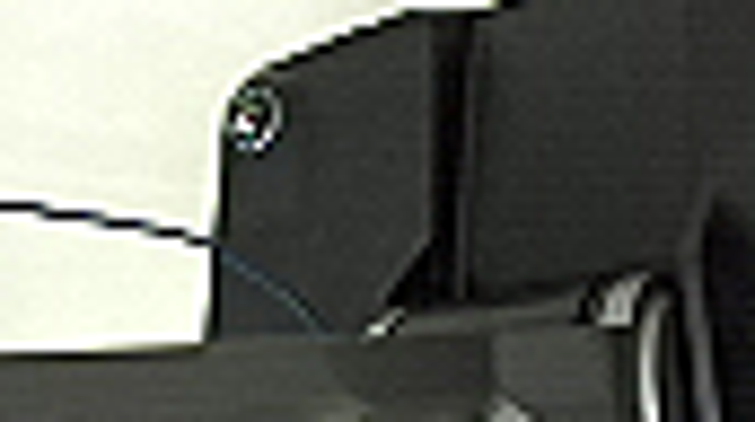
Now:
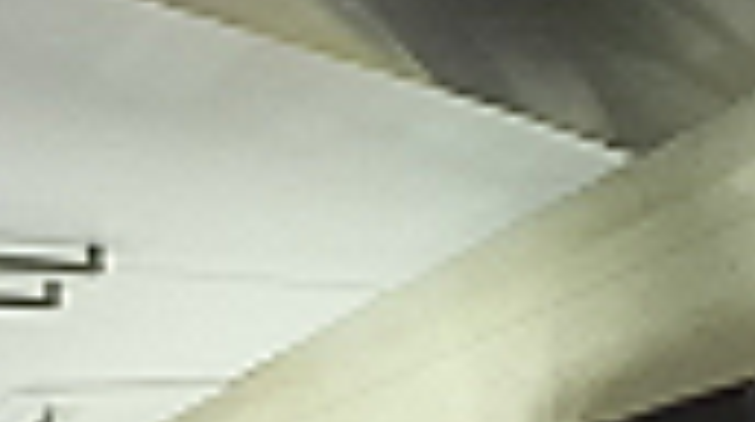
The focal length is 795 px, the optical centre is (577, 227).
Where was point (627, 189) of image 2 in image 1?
out of view
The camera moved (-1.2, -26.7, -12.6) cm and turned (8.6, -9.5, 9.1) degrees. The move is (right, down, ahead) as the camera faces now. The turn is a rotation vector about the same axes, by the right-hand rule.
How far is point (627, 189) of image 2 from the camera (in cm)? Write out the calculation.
In image 1: out of view, so can't triangulate
Depth by eye ≈ 105.1 cm
